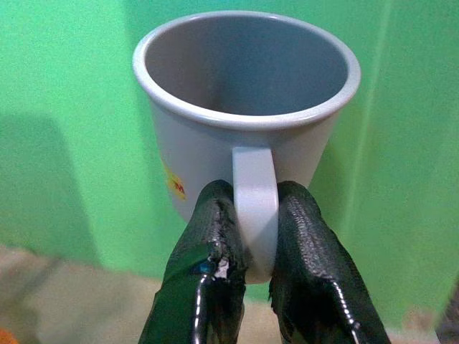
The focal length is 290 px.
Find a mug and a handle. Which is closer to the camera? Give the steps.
Mug: at (247, 89), depth ≈ 16.8 cm
Handle: at (254, 175), depth ≈ 8.0 cm
Comparison: 8.0 < 16.8
Answer: handle
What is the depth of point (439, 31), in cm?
15.9
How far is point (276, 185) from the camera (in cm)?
8.0
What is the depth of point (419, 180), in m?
0.194
